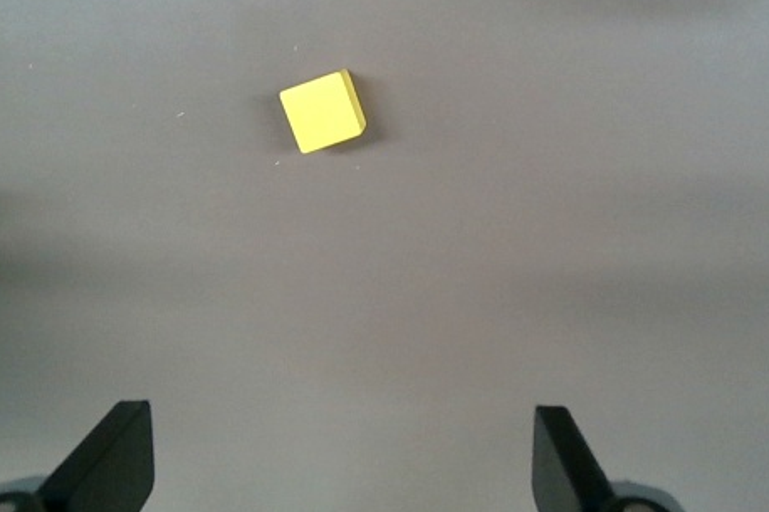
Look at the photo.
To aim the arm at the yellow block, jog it 1.4 inches left and 3.1 inches up.
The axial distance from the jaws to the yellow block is 12.8 inches.
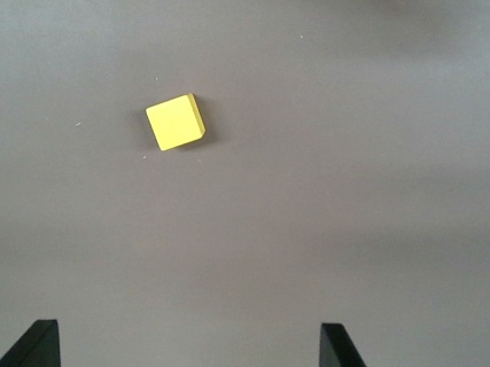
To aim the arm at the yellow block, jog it 1.4 inches left and 3.1 inches up.
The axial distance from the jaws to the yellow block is 12.8 inches.
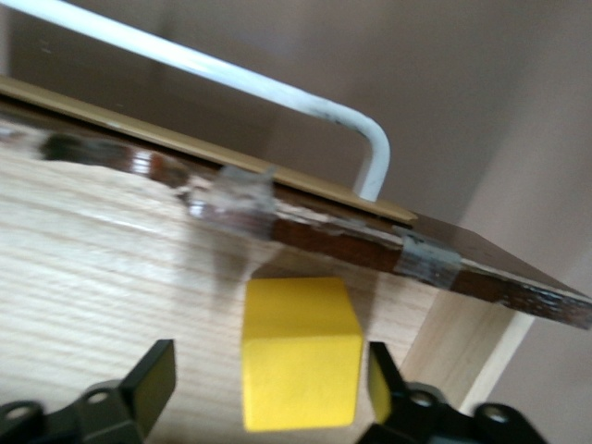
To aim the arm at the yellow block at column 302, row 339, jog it 0.5 inches right and 0.6 inches up.
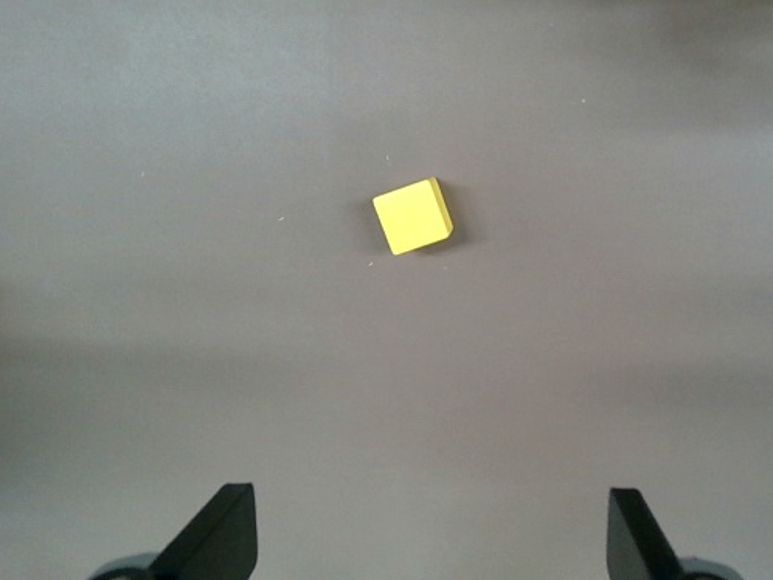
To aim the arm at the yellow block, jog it 1.4 inches left and 3.1 inches up.
